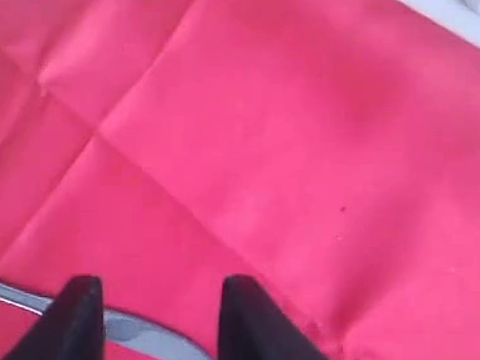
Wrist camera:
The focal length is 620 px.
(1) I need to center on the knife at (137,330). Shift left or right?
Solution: Left, I think.
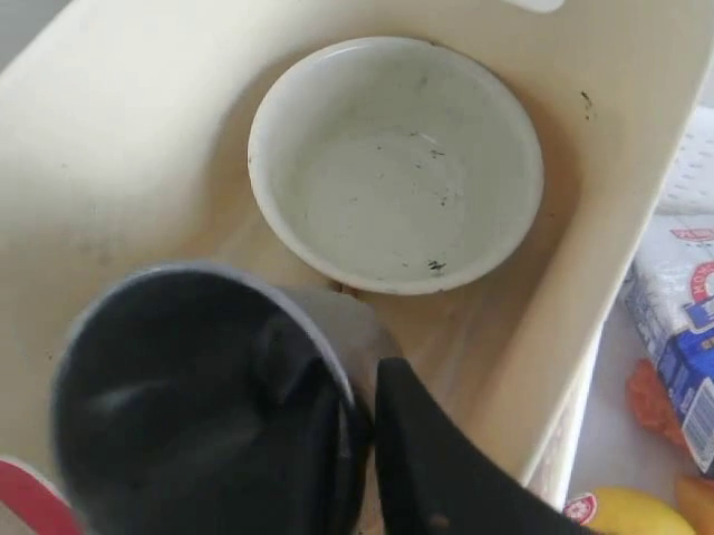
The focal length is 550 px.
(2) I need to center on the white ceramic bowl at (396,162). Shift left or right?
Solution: Right, I think.
